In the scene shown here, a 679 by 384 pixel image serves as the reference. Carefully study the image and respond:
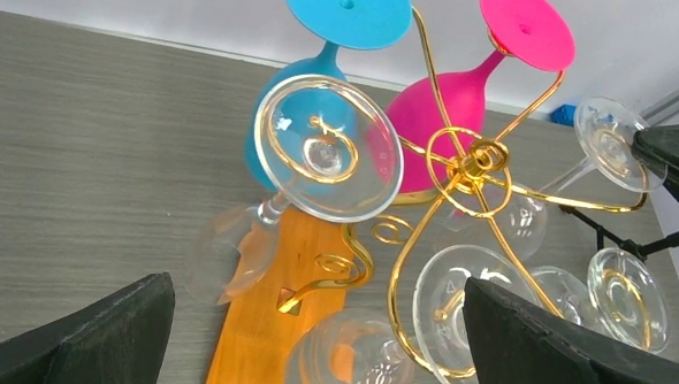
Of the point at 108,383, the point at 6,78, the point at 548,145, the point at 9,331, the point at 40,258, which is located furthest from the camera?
the point at 548,145

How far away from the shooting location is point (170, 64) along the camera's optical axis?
0.613 meters

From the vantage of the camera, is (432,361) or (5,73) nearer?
(432,361)

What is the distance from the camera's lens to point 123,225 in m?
0.504

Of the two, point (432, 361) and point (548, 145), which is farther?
point (548, 145)

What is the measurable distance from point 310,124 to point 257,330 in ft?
1.070

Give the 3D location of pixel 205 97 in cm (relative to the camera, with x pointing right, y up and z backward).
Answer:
(-16.5, 11.6, -61.4)

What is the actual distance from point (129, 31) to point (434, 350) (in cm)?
57.3

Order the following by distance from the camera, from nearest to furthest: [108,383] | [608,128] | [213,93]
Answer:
[108,383] < [608,128] < [213,93]

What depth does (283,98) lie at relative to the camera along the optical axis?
0.717 ft

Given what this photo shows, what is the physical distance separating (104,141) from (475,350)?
0.506 metres

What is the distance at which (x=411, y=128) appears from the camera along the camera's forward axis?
39.9cm

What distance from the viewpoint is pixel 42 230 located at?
47.0 centimetres

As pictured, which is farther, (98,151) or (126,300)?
(98,151)

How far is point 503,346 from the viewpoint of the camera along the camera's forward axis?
0.116m

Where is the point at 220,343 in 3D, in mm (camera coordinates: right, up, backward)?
(-116, -148, -474)

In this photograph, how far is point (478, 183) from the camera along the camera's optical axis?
0.282 m

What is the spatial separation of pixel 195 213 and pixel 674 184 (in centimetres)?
43.4

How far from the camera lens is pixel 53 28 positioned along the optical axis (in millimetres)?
571

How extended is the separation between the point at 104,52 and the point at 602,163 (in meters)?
0.538

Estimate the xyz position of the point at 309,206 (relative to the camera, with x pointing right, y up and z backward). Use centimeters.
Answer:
(-1.3, -0.6, -20.5)

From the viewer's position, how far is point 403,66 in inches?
29.34
